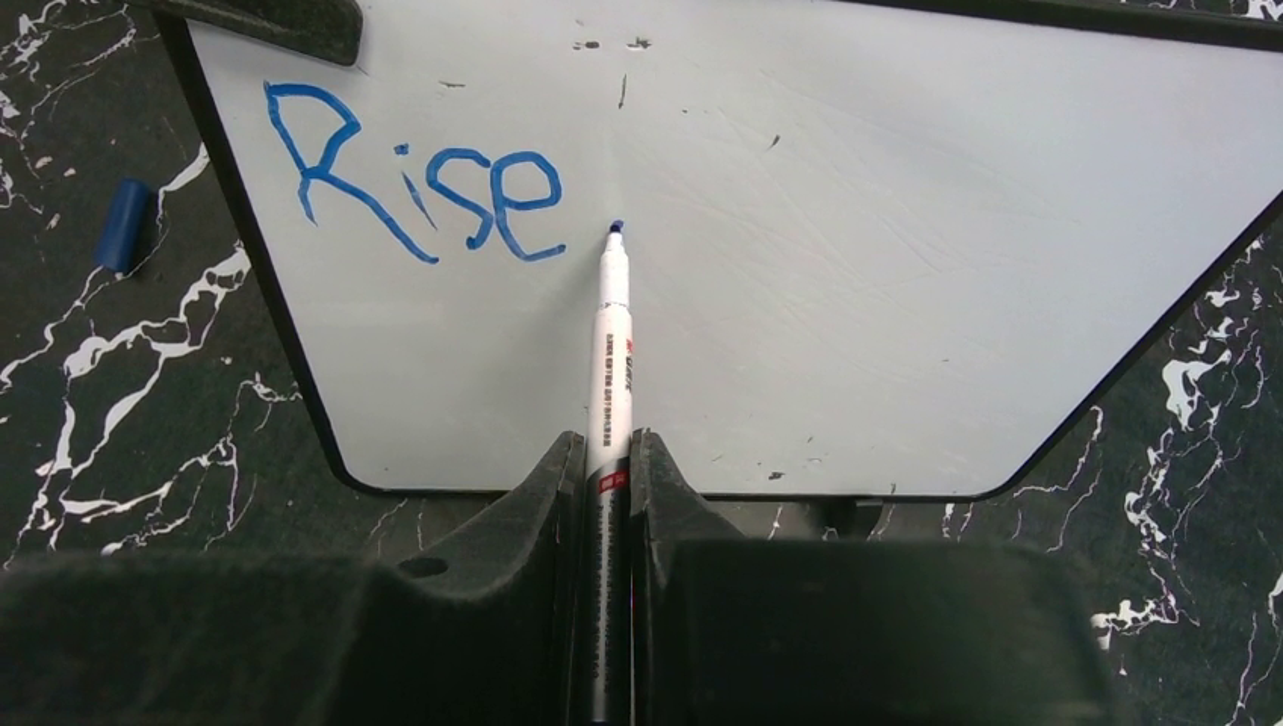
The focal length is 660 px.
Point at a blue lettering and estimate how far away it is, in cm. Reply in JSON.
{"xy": [279, 91], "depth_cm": 15.2}
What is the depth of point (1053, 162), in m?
0.178
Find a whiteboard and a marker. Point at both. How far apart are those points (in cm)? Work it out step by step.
Whiteboard: at (928, 195), depth ≈ 18.5 cm
Marker: at (602, 696), depth ≈ 10.3 cm
Difference in the image plane ≈ 13.3 cm
Depth difference = 18.5 − 10.3 = 8.2 cm
Distance = √(difference in the image plane² + depth difference²) = √(13.3² + 8.2²) = 15.6 cm
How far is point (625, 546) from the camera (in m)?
0.123
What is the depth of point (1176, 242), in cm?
20.2
